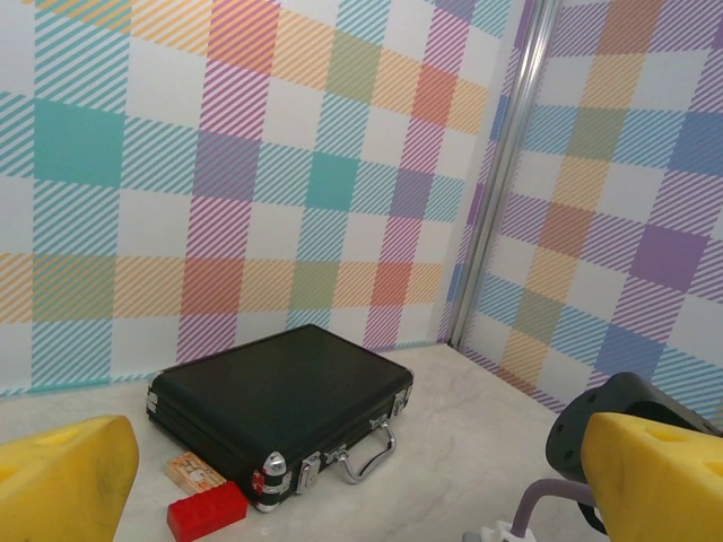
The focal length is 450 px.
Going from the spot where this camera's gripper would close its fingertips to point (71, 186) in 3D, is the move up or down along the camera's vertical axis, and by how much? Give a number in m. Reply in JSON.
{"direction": "up", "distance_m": 0.136}

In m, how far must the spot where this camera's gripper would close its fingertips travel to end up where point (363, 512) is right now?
0.421

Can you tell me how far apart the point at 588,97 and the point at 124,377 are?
89.5cm

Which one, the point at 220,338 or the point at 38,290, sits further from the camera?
the point at 220,338

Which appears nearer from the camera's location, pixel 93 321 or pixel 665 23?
pixel 93 321

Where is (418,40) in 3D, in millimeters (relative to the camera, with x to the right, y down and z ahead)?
(105, -385, 730)

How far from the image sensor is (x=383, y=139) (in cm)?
75.2

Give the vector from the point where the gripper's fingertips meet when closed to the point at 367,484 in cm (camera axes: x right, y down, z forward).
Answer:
(1.3, 20.4, 40.3)

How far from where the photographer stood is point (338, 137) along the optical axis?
701 mm

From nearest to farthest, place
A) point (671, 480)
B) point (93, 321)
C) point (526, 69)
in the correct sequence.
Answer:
point (671, 480)
point (93, 321)
point (526, 69)

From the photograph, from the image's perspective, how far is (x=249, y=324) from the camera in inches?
27.94

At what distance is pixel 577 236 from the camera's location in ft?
2.656

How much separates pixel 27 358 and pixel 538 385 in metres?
0.838

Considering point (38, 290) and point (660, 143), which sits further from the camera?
point (660, 143)

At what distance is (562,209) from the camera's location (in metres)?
0.834

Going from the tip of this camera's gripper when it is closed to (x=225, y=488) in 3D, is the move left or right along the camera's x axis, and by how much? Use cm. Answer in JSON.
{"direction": "left", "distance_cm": 12.5}

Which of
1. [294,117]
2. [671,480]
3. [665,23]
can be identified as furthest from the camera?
[665,23]

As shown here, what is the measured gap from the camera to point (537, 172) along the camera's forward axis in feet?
2.870

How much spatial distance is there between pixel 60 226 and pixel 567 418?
0.561 metres

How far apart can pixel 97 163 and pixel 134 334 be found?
0.766 feet

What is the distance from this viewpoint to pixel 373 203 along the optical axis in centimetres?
78.1

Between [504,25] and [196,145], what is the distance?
0.627 meters

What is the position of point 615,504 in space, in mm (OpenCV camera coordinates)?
(50, 44, 84)

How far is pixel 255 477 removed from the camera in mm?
417

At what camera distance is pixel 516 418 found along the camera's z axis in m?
0.706

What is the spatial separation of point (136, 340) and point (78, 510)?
1.964 ft

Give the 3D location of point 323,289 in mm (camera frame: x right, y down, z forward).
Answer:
(-55, 30, 774)
